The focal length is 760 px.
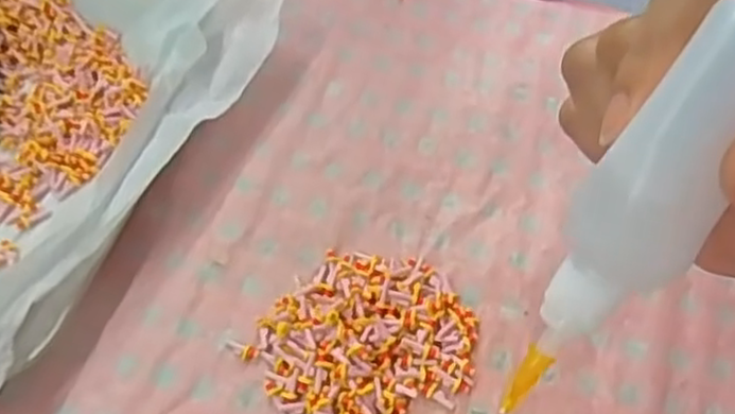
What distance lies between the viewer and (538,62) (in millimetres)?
389

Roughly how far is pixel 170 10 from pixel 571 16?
0.696 feet

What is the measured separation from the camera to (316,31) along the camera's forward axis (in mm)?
410

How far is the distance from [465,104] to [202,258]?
0.478 ft

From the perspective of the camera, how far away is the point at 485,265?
0.329 metres

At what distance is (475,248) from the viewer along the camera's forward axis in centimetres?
33.3

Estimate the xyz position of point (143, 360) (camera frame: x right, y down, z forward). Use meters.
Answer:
(-0.088, 0.061, 0.321)

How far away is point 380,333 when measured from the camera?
0.311 m

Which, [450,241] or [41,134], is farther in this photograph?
[41,134]

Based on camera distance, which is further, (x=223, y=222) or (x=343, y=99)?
(x=343, y=99)

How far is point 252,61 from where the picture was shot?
37.0 centimetres

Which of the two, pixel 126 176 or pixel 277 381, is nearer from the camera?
pixel 277 381

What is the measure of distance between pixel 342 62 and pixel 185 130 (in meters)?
0.092

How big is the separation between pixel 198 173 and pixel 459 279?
131 millimetres

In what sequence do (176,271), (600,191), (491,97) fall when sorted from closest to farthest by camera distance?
1. (600,191)
2. (176,271)
3. (491,97)

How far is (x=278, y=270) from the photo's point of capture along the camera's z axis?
33.9cm

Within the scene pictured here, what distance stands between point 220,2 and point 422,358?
20.1cm

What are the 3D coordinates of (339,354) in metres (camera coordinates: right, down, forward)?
(-0.010, 0.057, 0.305)

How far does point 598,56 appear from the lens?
0.182 m

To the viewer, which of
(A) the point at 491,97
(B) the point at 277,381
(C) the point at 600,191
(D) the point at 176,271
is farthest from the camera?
(A) the point at 491,97

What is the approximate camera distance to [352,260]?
33.3cm

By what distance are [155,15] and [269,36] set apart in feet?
0.214

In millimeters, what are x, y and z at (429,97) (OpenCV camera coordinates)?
(31, -56, 383)
